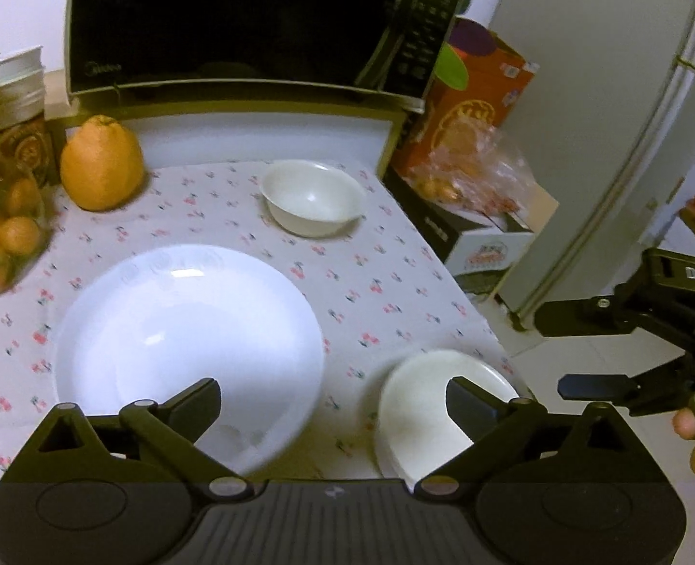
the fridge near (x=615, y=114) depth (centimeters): 50.5
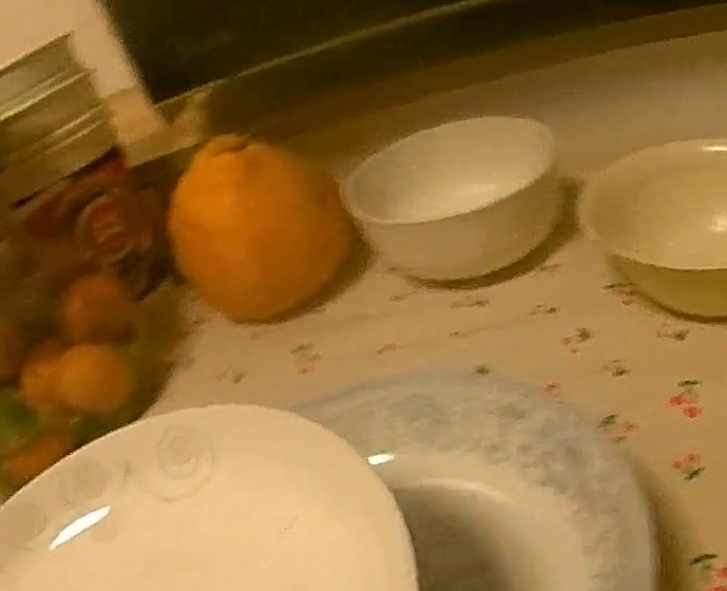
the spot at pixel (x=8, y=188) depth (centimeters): 39.7
